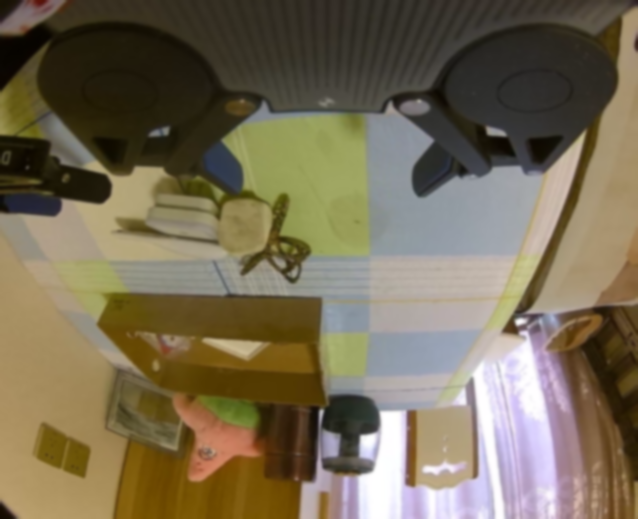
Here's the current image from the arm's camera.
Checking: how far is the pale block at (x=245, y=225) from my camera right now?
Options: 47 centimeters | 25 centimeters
25 centimeters
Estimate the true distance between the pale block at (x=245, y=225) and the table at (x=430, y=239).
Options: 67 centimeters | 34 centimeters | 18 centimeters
18 centimeters
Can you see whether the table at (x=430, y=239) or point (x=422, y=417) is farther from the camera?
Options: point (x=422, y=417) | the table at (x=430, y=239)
point (x=422, y=417)
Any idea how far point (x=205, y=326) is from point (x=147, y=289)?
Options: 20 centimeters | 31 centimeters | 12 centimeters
12 centimeters
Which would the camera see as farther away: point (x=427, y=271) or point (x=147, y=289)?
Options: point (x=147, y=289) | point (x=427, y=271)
point (x=147, y=289)
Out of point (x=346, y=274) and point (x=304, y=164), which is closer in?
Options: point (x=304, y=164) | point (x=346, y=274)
point (x=304, y=164)
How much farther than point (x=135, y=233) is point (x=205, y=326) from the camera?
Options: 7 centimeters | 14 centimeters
7 centimeters
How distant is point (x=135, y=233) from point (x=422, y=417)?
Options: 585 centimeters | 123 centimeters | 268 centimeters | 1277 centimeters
123 centimeters
